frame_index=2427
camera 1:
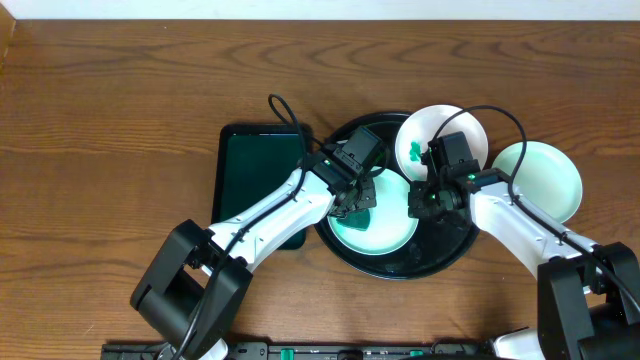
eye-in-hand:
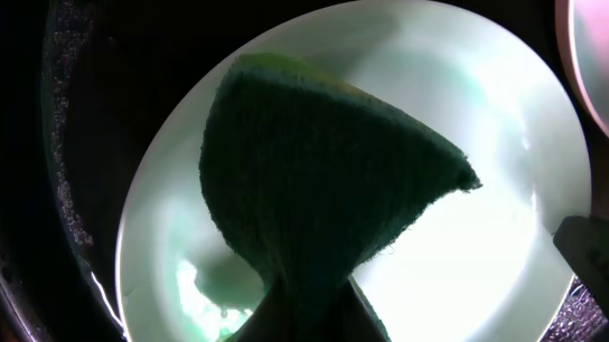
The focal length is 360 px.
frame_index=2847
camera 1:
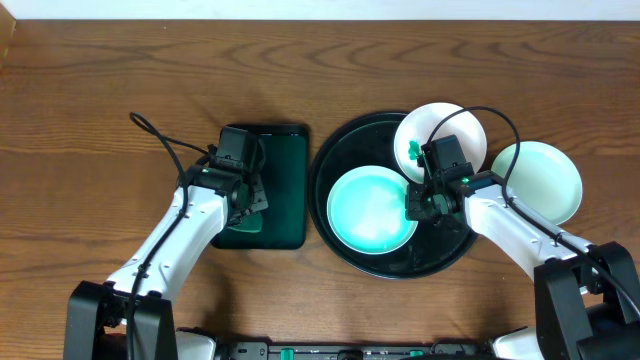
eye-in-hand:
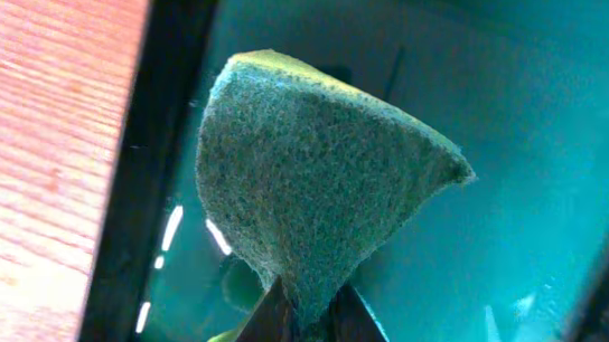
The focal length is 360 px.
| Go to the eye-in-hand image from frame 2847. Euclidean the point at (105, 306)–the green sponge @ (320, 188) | 5 inches |
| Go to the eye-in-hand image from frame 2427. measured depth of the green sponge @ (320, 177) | 3 inches |
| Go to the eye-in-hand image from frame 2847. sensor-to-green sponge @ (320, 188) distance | 3 inches |
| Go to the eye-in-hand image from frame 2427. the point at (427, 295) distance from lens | 7 inches |
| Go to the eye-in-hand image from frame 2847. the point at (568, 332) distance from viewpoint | 6 inches |
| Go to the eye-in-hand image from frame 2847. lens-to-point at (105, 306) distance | 6 inches |
